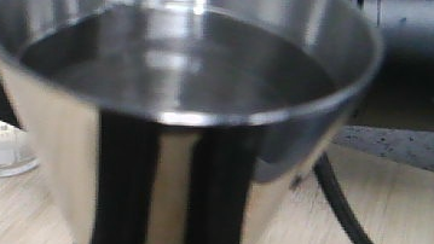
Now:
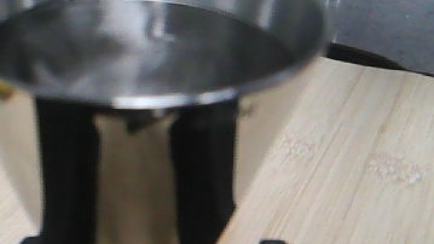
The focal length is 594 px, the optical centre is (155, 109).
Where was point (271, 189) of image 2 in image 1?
out of view
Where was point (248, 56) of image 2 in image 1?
moved
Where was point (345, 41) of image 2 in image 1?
hidden
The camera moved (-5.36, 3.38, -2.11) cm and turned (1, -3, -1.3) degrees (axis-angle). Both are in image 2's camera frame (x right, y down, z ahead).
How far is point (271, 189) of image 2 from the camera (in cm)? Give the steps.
Match in image 1: out of view, so can't triangulate
Depth ≈ 22.2 cm
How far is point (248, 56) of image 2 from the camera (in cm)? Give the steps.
Match in image 1: it moved, so can't triangulate
Depth ≈ 9.9 cm
